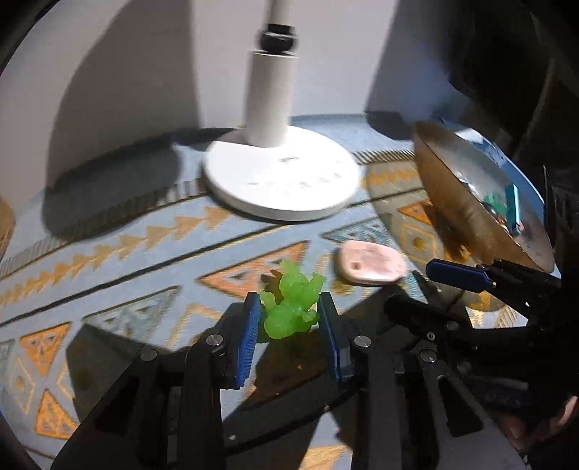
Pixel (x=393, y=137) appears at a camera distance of 33.6 centimeters.
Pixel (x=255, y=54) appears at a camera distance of 14.1 centimeters.
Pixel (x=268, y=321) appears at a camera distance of 11.4 centimeters.
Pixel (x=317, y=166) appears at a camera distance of 20.5 centimeters.
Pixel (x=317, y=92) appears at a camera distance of 26.3 centimeters.
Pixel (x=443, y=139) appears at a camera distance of 26.0 centimeters.
